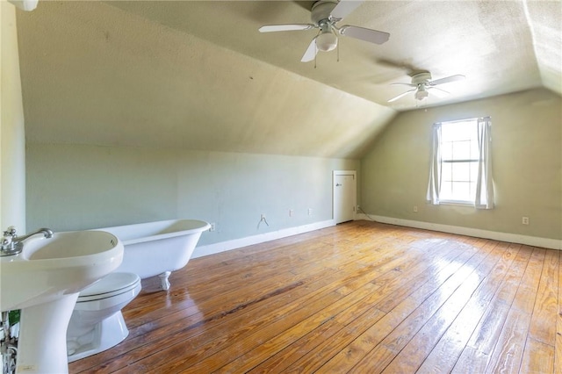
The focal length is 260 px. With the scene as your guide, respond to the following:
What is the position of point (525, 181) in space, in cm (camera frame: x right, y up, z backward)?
(405, 9, -427)

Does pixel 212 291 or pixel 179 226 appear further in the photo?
pixel 179 226

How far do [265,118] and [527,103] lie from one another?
430 cm

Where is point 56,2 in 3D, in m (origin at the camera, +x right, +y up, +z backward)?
(-1.54, 1.27, -1.77)

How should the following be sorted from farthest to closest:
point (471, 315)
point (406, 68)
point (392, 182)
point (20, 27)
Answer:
1. point (392, 182)
2. point (406, 68)
3. point (471, 315)
4. point (20, 27)

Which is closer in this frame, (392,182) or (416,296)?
(416,296)

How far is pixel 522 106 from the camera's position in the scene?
427 centimetres

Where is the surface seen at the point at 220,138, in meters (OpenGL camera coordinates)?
(-0.85, 0.69, -3.66)

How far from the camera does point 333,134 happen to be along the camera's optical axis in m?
4.91

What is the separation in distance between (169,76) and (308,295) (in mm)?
2580

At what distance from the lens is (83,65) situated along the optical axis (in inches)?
86.0

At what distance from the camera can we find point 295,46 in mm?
2576

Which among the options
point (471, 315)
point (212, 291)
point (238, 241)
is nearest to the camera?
point (471, 315)

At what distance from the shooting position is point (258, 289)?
8.75 ft

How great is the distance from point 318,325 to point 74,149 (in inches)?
119

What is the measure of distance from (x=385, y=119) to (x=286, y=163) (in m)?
2.43

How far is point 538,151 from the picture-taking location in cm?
414

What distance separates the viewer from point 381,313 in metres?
2.21

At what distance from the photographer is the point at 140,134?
3.04m

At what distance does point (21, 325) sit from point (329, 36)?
246 cm

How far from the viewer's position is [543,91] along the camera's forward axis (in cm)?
405

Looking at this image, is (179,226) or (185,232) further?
(179,226)

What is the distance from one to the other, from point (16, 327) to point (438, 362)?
105 inches
